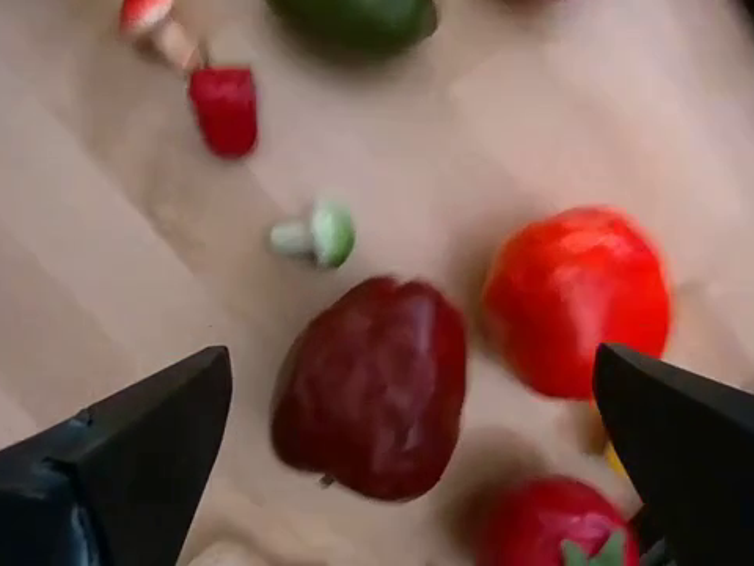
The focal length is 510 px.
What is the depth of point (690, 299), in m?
0.26
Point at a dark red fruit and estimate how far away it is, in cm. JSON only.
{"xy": [371, 385], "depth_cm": 17.6}
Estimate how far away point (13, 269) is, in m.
0.22
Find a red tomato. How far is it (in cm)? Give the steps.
Location: (575, 299)
Endpoints: (500, 351), (657, 250)
Span in pixels = √((657 − 500)² + (351 − 250)²) = 187 px
Real span ≈ 7.5 cm
Distance from the camera = focal length × real span ÷ span in pixels = 510 × 7.5 ÷ 187 = 20.5 cm
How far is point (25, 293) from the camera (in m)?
0.22
